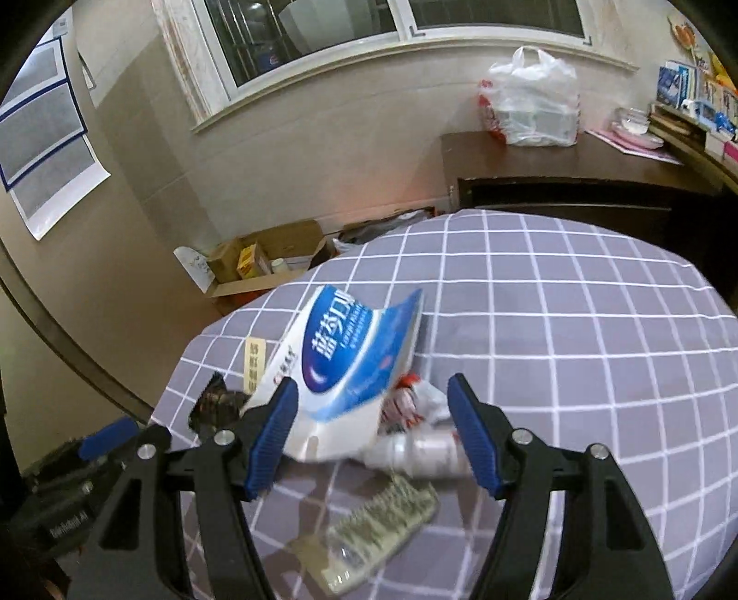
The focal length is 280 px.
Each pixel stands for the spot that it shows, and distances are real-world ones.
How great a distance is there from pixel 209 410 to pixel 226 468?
120mm

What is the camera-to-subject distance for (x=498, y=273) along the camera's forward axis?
0.20 m

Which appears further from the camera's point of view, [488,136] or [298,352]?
[488,136]

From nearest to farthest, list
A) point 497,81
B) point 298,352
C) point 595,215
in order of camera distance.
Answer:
point 298,352 < point 595,215 < point 497,81

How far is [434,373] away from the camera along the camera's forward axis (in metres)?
0.16

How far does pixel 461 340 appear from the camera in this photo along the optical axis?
0.17 m

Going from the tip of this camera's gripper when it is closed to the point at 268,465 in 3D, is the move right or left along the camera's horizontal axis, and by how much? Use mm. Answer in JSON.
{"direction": "left", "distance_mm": 33}

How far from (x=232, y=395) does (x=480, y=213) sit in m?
0.27

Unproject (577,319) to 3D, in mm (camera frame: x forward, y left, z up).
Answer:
(150, -133, -7)

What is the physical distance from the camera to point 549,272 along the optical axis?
18.3 cm

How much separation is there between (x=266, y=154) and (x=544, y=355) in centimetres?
101.2

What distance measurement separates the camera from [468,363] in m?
0.15

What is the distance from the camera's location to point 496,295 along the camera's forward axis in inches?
7.19

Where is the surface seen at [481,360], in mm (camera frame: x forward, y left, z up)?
(154, -63, -30)

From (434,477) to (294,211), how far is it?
1.06m

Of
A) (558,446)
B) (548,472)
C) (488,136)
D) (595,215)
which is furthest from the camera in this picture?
(488,136)

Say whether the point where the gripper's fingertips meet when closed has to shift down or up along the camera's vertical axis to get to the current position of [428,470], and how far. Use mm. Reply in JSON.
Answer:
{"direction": "down", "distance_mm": 32}

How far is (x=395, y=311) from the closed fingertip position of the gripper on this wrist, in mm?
67

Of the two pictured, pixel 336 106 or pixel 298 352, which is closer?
pixel 298 352

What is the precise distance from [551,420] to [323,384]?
125 millimetres

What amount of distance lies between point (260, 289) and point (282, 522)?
35.71 inches

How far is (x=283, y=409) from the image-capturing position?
9.3cm

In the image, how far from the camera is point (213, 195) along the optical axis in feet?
3.19

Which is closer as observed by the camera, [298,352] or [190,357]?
[298,352]

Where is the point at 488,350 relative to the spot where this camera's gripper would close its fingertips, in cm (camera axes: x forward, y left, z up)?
(2.8, -6.7, 1.2)

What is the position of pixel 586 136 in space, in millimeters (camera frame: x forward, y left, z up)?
(561, -657, 528)

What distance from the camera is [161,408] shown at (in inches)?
7.32
